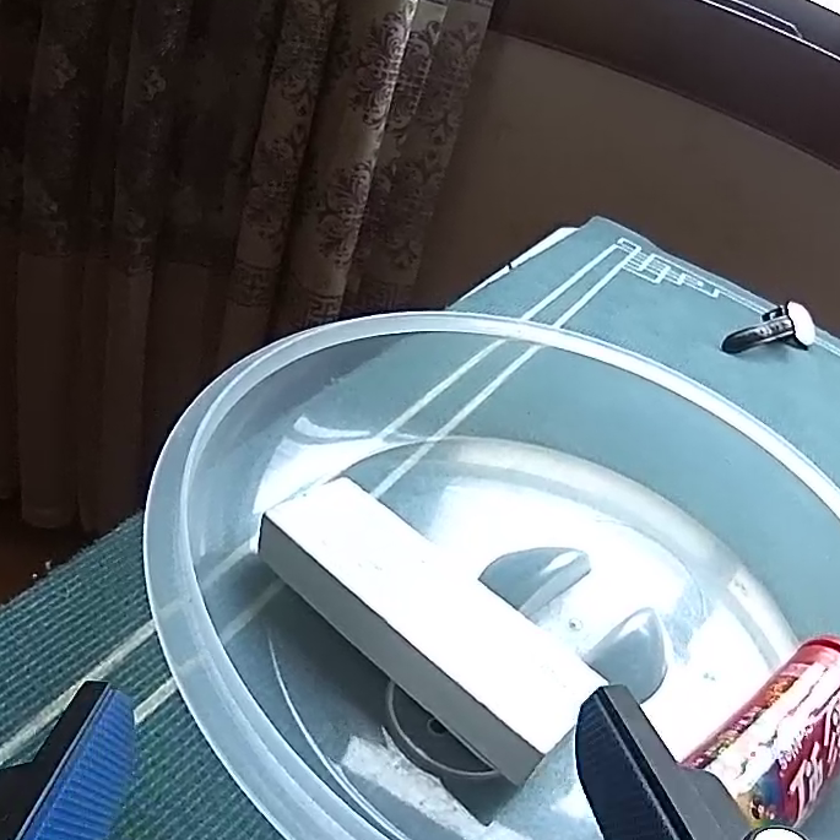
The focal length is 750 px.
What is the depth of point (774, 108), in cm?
60.6
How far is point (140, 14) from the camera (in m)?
0.640
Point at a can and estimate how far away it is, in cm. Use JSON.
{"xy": [787, 742], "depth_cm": 13.8}
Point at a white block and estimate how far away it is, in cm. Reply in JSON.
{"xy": [460, 654], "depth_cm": 16.0}
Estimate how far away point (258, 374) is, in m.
0.199
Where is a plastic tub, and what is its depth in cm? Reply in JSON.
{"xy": [508, 438], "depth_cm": 26.3}
